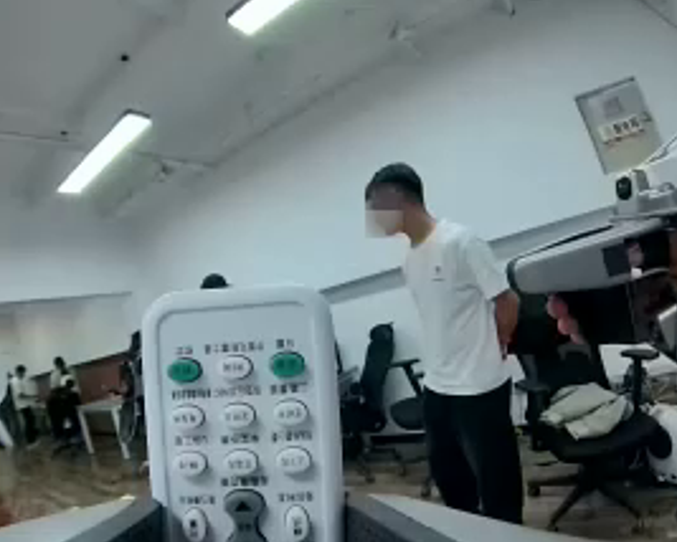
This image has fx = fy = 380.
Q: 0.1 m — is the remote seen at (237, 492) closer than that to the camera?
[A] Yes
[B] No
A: [A]
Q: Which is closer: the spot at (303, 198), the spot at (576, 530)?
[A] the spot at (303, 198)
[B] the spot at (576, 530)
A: [B]
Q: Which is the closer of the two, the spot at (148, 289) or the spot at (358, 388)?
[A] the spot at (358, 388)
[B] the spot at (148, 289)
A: [A]
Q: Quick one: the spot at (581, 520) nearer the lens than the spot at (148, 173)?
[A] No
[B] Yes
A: [B]
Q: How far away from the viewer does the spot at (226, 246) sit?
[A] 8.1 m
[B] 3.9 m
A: [B]
